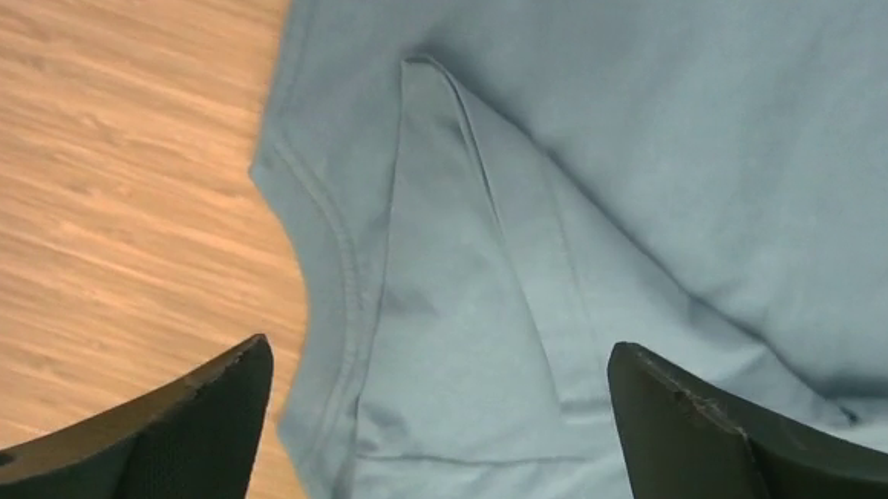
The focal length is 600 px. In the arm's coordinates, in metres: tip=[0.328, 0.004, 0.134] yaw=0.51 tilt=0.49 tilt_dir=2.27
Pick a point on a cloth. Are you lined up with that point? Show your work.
Cloth: pixel (565, 133)
Spot straight below the gripper: (475, 211)
Error right in the image: about 0.035 m
Error up in the image: about 0.034 m
Image right, in the arm's axes = (cos(yaw), sin(yaw)) = (cos(0.51), sin(0.51)) = (0.873, 0.488)
Image up, in the arm's axes = (-sin(yaw), cos(yaw)) = (-0.488, 0.873)
Move = error right * image right + error up * image up = 0.035 * (0.873, 0.488) + 0.034 * (-0.488, 0.873) = (0.014, 0.047) m
New position = tip + move = (0.328, 0.004) + (0.014, 0.047) = (0.342, 0.051) m
Length of the move = sqrt(0.014^2 + 0.047^2) = 0.049 m
Lined up (within 0.02 m)? 0.049 >= 0.02, so no
